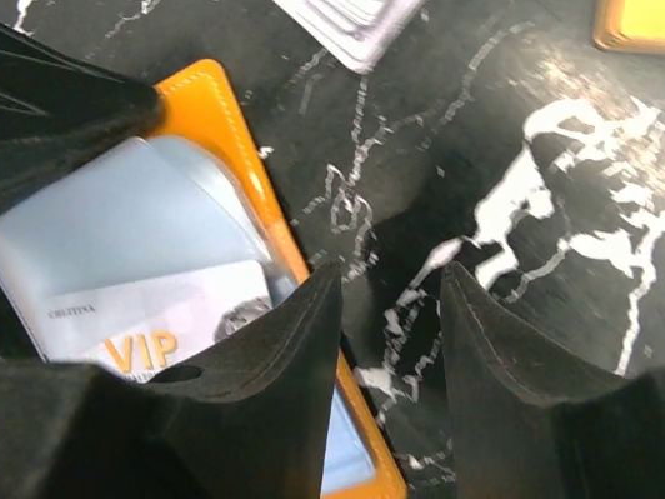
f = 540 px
To extend this photo's scene beyond the white printed VIP card near (131,327), continuing away from the gripper, should I add canvas on the right or left edge? Answer: left
Scanning the photo from top to bottom, which of the white VIP credit card near (356,48) or the white printed VIP card near (131,327) would you reach first? Answer: the white VIP credit card
If the white VIP credit card near (356,48) and the white printed VIP card near (131,327) were swept rightward together in the camera's view, which of the white printed VIP card near (131,327) or the white VIP credit card near (356,48) would be at the back, liable to be bumped from behind? Answer: the white printed VIP card
